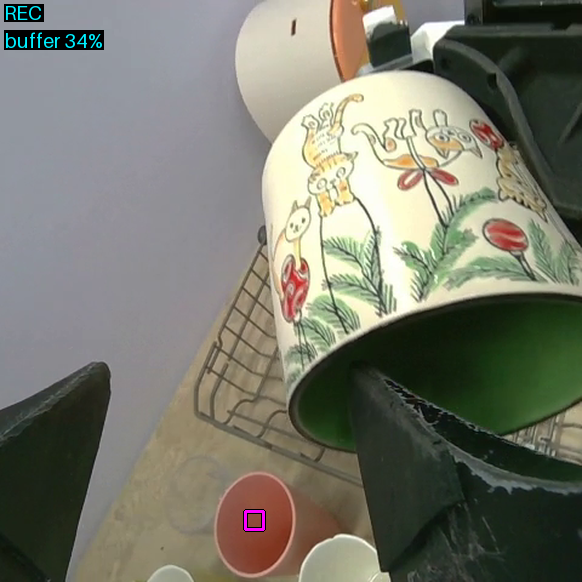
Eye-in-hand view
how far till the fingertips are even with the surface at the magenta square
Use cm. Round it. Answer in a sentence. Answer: The fingertips would draw even with the surface at the magenta square after a forward move of 7cm.
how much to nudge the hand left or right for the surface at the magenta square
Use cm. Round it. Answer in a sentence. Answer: In the left-right direction, the surface at the magenta square is displaced from the claw by 1cm right.
